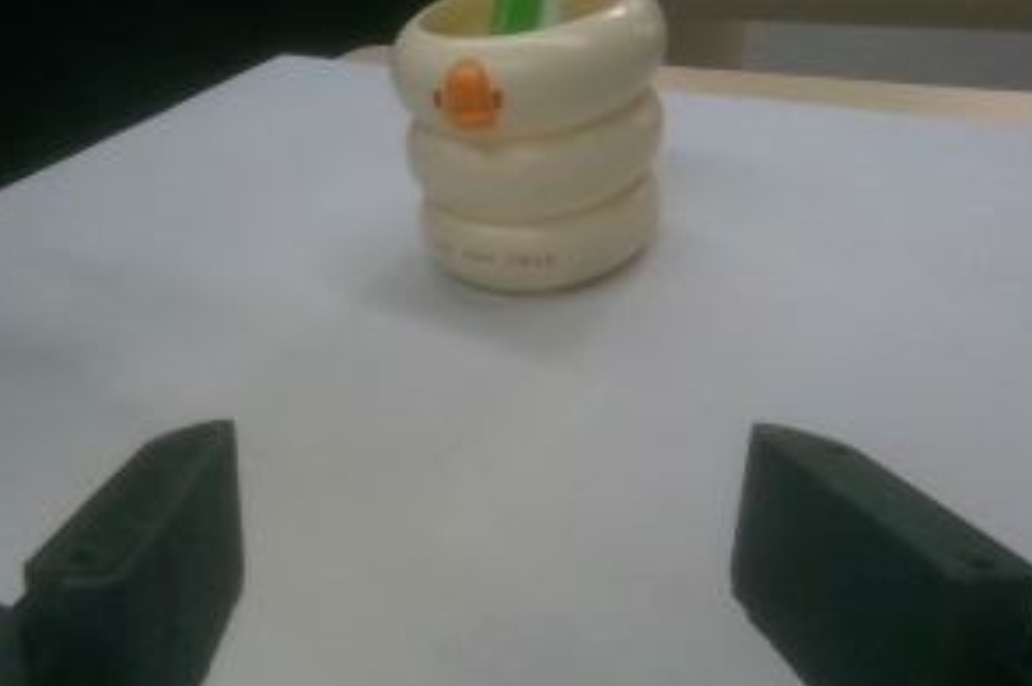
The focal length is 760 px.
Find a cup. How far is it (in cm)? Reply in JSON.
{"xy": [529, 103], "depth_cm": 25.6}
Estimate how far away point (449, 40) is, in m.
0.262
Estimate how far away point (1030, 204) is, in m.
0.305
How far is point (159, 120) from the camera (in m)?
0.569
